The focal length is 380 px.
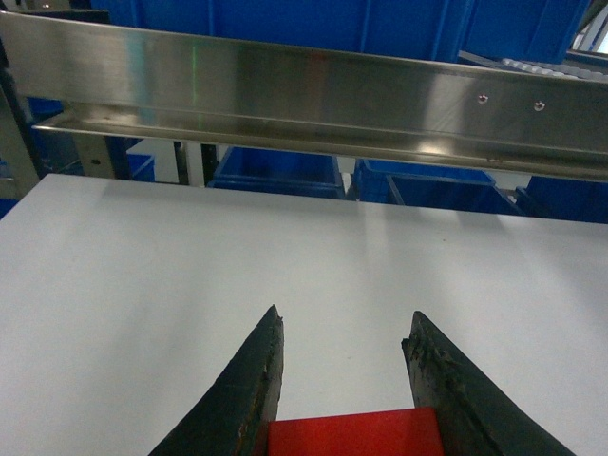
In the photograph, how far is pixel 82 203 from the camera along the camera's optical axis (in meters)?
0.43

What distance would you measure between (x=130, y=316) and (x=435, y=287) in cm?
28.9

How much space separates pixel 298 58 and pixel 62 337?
0.31 metres

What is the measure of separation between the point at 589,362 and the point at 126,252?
1.459ft

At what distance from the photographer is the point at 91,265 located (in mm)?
364

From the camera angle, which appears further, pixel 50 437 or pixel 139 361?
pixel 139 361

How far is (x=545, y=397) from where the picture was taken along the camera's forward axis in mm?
308

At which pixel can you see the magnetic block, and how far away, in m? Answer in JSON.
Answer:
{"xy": [350, 435], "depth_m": 0.069}

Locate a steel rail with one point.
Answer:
(304,89)

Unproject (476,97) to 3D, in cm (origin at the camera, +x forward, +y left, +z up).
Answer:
(36.2, -15.7, 13.4)

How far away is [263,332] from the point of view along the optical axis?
0.285 ft

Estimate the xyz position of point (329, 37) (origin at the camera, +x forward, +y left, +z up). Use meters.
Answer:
(0.340, -0.016, 0.180)

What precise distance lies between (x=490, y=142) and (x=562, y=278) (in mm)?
173

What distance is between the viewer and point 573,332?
36.4 cm

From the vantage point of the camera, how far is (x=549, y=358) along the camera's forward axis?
33.8 cm

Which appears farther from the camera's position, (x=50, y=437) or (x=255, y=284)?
(x=255, y=284)

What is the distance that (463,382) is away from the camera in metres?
0.07

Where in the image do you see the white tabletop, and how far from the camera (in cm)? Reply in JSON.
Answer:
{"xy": [170, 248], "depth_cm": 39.1}

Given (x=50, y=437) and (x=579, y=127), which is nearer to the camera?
(x=50, y=437)

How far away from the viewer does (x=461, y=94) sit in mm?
359
